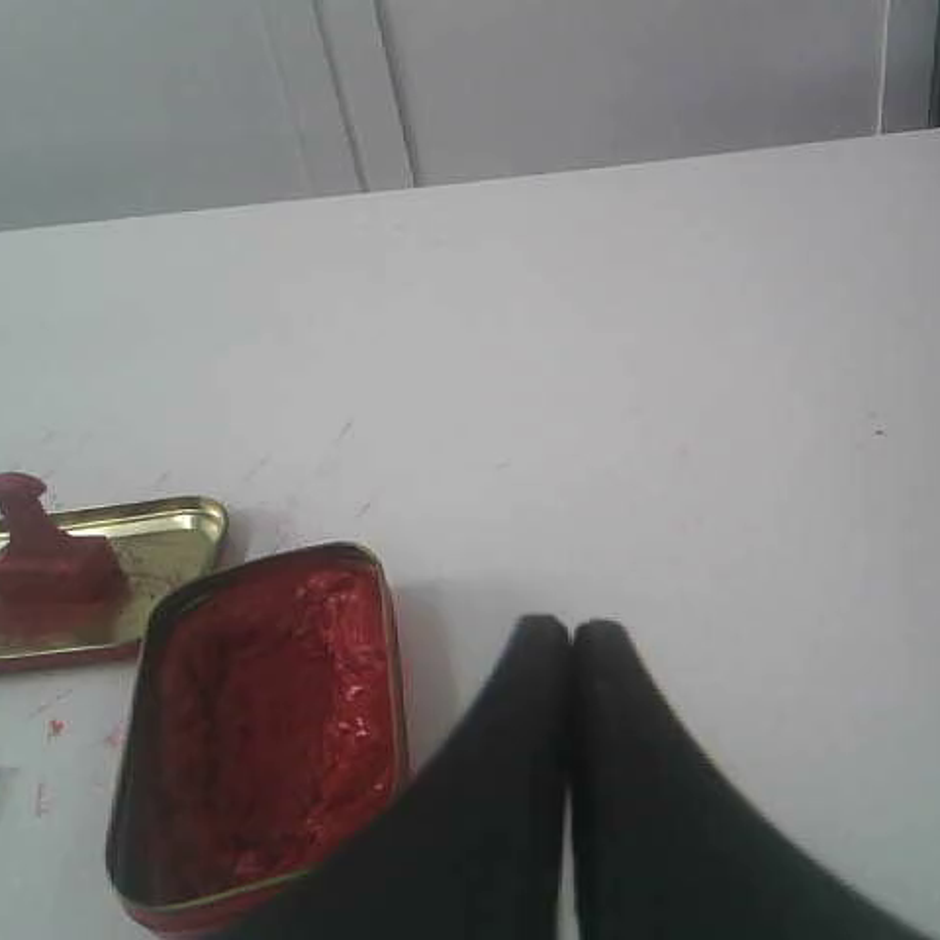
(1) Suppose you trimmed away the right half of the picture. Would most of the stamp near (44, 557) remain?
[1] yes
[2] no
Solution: [1] yes
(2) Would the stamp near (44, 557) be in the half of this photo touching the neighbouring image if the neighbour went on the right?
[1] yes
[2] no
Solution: [2] no
